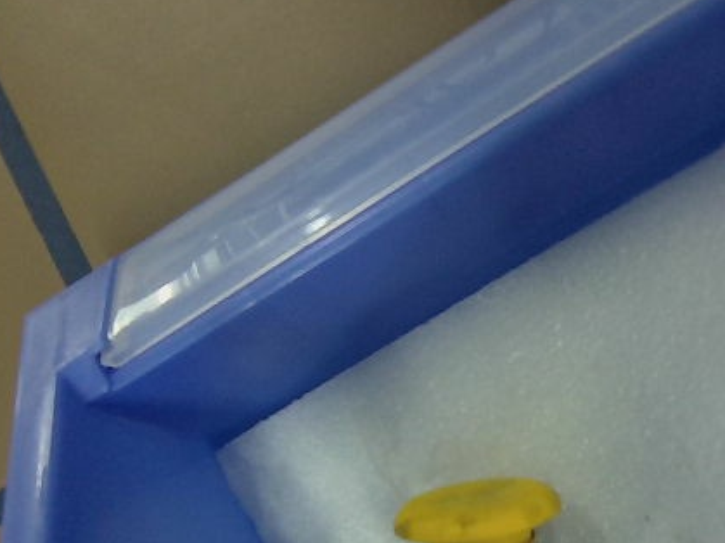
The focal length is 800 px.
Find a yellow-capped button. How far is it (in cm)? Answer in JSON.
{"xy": [478, 521], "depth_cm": 17.8}
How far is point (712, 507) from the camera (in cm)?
19.9
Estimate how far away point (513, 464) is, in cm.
20.5
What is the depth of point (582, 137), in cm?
17.3
